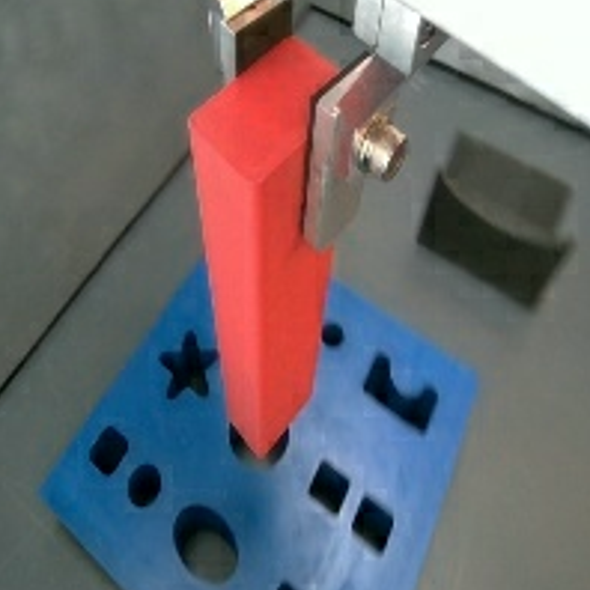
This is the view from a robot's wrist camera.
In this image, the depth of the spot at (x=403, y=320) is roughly 17.4 inches.
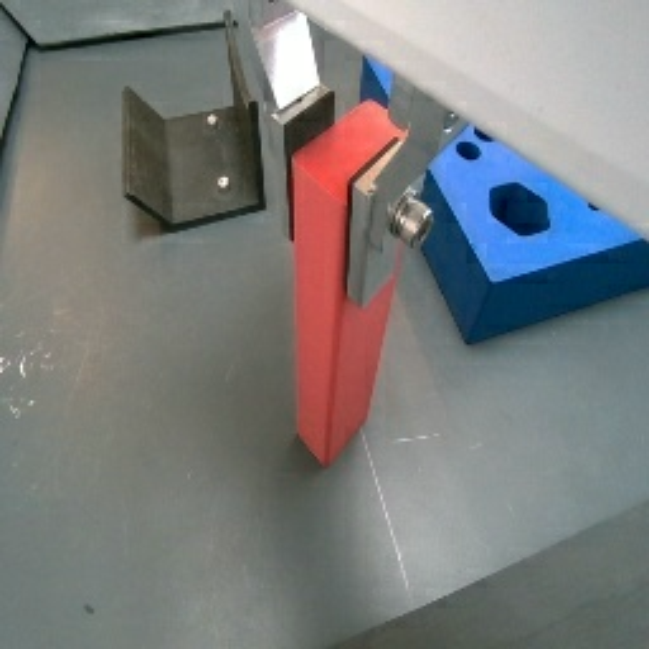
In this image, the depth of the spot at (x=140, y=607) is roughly 7.9 inches.
